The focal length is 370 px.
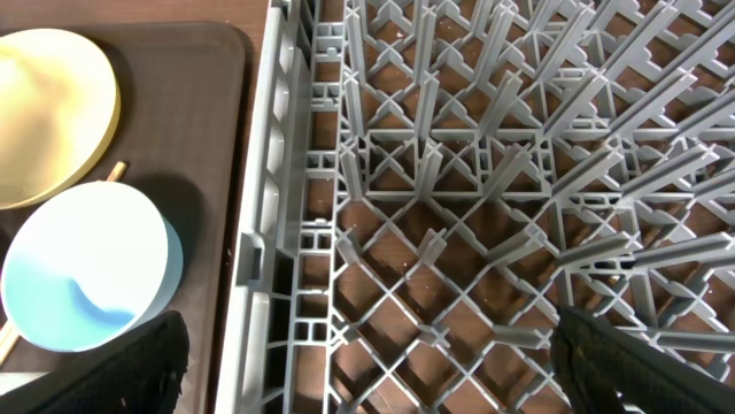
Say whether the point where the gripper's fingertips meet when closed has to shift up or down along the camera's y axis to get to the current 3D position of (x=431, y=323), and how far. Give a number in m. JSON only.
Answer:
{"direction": "down", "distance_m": 0.054}

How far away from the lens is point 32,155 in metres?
0.339

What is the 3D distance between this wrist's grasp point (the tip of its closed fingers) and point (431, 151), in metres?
0.149

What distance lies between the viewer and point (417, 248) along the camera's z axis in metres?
0.292

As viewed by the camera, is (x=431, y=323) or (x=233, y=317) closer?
(x=233, y=317)

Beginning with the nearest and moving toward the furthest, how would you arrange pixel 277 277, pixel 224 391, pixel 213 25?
pixel 224 391
pixel 277 277
pixel 213 25

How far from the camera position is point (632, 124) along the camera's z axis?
28.7 cm

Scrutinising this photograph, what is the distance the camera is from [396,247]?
29.8 centimetres

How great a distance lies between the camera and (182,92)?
1.154 feet

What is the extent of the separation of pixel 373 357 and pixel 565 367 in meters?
0.194

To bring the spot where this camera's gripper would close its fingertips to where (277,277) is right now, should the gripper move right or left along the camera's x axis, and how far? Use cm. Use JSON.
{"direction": "left", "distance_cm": 6.1}

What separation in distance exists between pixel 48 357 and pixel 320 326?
216mm

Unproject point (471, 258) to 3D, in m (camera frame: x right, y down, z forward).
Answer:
(0.084, 0.041, 0.292)

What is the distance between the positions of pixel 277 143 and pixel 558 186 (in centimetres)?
21.1

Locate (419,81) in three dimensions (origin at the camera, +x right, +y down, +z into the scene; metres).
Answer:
(0.048, -0.107, 0.323)

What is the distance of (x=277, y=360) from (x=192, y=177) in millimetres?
173

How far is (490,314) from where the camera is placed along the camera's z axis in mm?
281

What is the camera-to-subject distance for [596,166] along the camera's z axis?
0.768ft

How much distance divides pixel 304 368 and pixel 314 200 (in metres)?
0.130

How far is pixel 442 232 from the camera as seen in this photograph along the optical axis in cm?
29.1

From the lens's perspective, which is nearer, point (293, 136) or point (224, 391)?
point (224, 391)

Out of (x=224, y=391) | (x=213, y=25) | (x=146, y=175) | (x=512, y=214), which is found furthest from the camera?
(x=213, y=25)

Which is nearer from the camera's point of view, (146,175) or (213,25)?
(146,175)

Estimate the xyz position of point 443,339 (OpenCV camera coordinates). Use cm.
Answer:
(5.6, 9.5, 26.3)

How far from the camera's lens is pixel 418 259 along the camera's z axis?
0.293 metres

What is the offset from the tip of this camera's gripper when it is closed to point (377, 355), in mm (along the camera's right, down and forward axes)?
(10, 73, 173)

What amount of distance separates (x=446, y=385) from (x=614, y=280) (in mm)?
147
